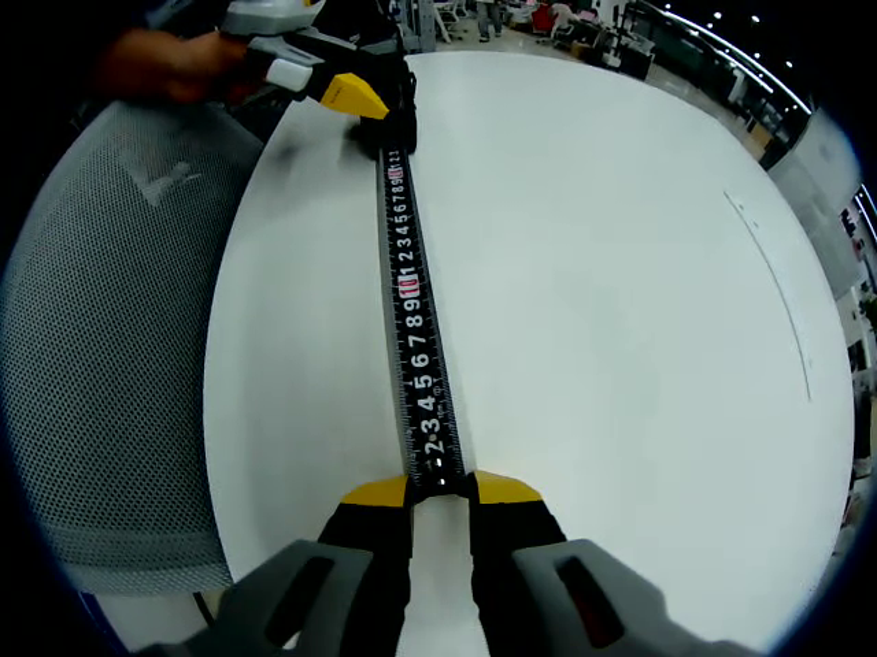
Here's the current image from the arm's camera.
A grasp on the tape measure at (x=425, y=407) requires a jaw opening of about 23 millimeters.
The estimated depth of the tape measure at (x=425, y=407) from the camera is 127 millimeters.
